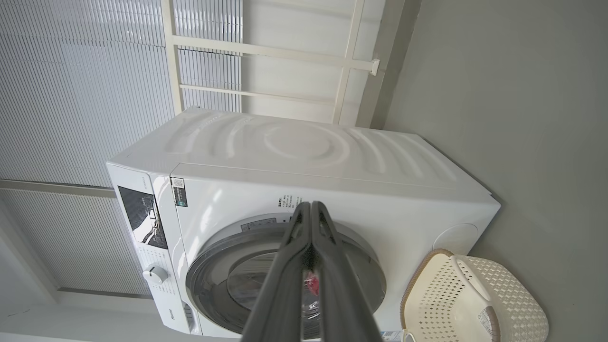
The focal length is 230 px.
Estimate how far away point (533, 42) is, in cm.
43.5
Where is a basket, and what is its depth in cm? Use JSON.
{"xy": [467, 303], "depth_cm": 54.6}
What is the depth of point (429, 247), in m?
0.526
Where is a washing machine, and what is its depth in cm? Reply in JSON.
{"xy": [214, 178], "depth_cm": 43.1}
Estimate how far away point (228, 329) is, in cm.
61.3
